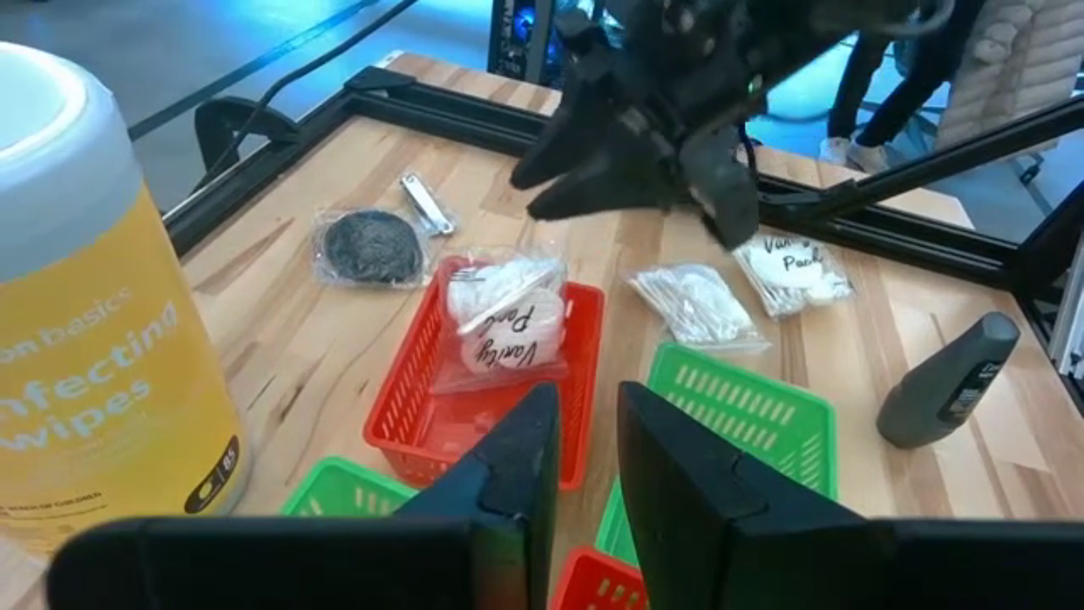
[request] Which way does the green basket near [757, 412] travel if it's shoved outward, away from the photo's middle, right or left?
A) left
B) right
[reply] B
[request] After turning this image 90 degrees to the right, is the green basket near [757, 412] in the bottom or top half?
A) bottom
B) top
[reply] A
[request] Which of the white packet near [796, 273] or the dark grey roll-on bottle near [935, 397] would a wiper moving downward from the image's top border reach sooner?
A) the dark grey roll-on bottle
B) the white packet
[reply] B
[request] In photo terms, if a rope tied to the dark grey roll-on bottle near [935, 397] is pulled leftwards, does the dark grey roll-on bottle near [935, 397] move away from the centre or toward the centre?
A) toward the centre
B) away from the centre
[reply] A
